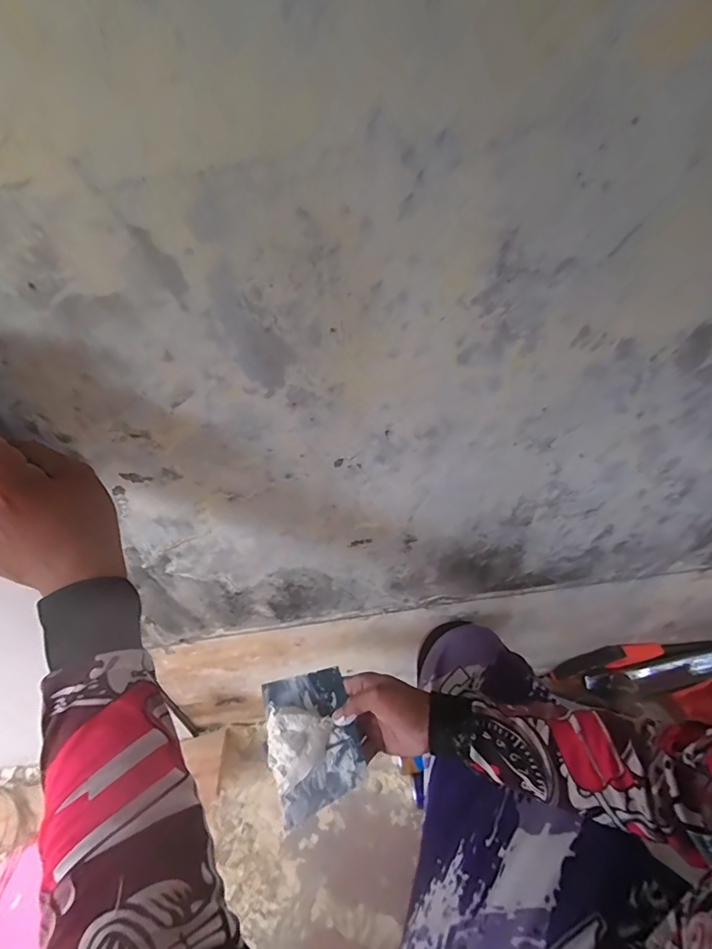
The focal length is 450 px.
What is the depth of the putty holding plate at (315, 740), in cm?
51.2
